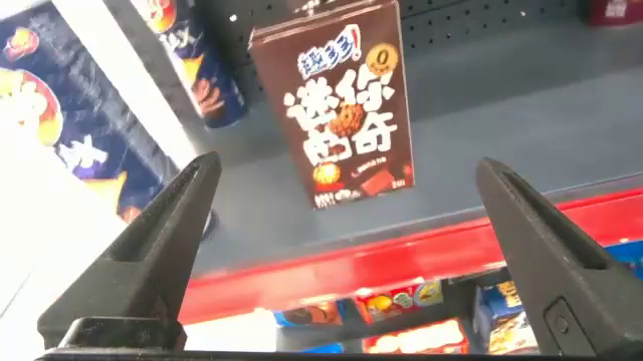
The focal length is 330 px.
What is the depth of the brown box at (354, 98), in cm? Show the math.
Physical size ≈ 8.8 cm
Endpoints: (278, 117), (405, 86)
Size in the image = sqrt((405 - 278)^2 + (117 - 86)^2) = 131 px
Depth = focal length * physical size / size in the image = 330 * 8.8 / 131 = 22.2 cm
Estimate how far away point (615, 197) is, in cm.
22.9
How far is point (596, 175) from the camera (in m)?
0.241
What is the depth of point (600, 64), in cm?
33.8
